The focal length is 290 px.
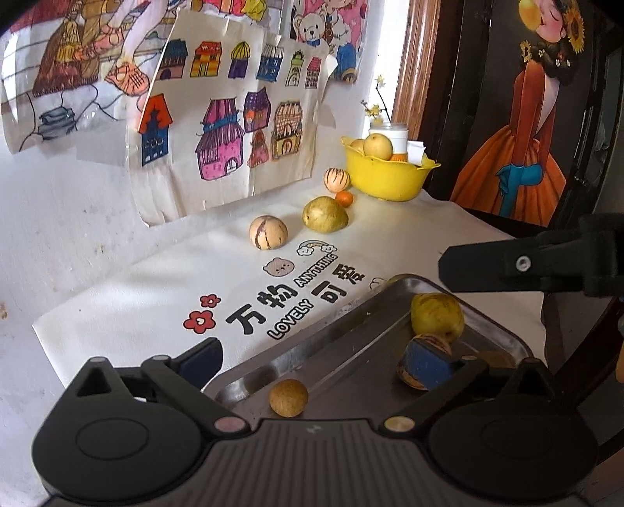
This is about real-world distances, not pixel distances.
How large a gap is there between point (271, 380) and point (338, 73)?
55.8 centimetres

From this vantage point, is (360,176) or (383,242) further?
(360,176)

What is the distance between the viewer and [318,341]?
0.25 meters

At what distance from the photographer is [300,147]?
49.6 centimetres

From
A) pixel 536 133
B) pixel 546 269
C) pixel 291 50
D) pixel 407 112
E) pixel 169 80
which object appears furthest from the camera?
pixel 536 133

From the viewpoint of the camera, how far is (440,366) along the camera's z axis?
0.326 feet

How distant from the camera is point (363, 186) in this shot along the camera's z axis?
56.9 centimetres

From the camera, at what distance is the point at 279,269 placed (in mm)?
350

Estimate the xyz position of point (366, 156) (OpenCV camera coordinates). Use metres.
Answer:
(0.099, -0.214, 0.508)

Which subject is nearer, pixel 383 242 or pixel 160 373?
pixel 160 373

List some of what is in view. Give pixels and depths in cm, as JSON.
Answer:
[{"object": "white mat", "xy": [137, 296], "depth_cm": 27.0}, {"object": "yellow pear", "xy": [438, 316], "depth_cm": 24.8}, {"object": "small round fruit", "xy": [289, 397], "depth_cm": 18.6}, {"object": "metal tray", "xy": [390, 289], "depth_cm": 32.8}]

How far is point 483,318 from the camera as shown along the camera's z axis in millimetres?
299

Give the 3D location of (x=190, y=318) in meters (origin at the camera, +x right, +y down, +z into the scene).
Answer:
(-0.122, 0.047, 0.265)

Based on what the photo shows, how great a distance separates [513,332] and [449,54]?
0.79 metres

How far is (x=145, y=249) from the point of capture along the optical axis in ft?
1.06

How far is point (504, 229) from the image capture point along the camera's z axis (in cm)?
97.8

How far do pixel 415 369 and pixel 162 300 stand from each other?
259 millimetres

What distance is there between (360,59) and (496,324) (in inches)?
23.62
